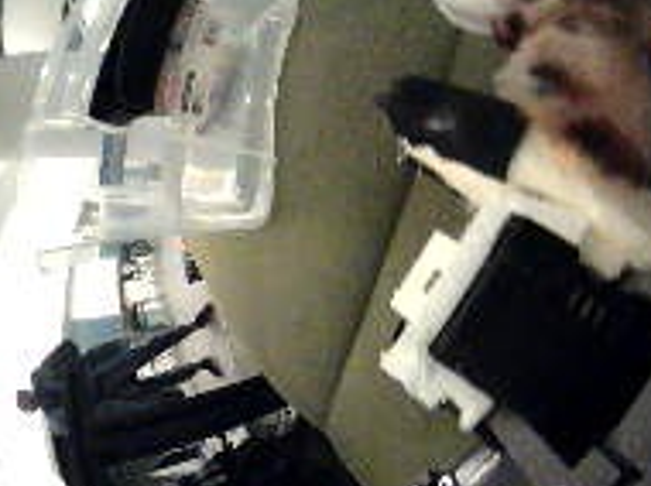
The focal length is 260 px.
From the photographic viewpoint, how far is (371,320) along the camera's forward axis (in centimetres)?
16.0

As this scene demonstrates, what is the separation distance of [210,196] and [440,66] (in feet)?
0.567

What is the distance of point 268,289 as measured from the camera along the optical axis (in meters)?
0.256

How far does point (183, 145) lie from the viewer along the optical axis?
0.163m

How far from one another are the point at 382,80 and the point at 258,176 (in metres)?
0.120

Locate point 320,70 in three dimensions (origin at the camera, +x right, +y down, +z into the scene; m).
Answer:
(-0.009, -0.142, 0.189)

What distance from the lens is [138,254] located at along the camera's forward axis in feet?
17.323

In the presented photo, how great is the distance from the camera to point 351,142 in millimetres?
164

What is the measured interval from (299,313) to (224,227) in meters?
0.095

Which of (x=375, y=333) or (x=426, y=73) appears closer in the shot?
(x=426, y=73)

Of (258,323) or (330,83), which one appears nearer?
(330,83)

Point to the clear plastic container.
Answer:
(169,80)

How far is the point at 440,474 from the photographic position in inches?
4.52

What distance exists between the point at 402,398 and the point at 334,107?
207 millimetres

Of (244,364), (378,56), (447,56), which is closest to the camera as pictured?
(447,56)

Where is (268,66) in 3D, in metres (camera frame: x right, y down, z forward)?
(-0.056, -0.158, 0.204)

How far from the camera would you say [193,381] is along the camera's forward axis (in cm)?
291.1

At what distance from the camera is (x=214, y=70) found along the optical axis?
0.168m

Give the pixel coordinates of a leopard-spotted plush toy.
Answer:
(649,63)
